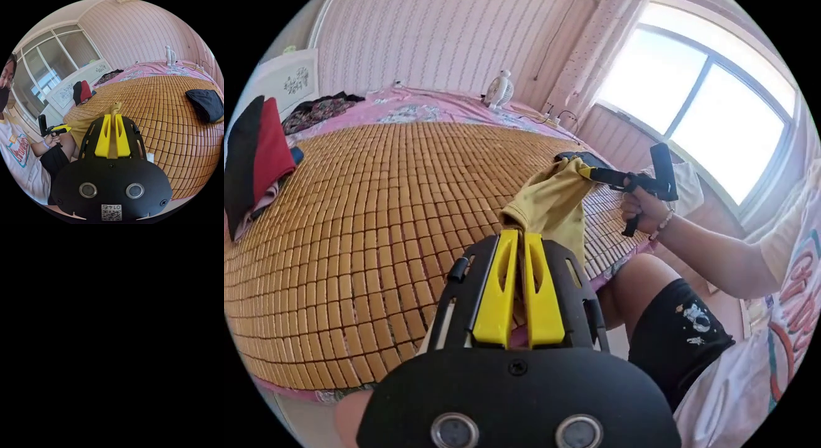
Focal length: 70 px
From the viewpoint of this shot, is the woven bamboo mat near (163, 112) under 19cm away?
=> No.
Do you think the spot at (156, 75) or the spot at (67, 94) is closer to the camera?
=> The spot at (156, 75).
Check which of the spot at (125, 83) and the spot at (162, 155) is farther from the camera.
=> The spot at (125, 83).
Need the farther of the spot at (65, 100) and the spot at (160, 75) from the camera.
=> The spot at (65, 100).
please estimate depth for the spot at (98, 103)
Report lengths in centimetres.
=> 62.1cm.
Kindly provide the distance between the woven bamboo mat near (163, 112) and the spot at (125, 83). Report lengths in centimetres.
=> 54.7cm.
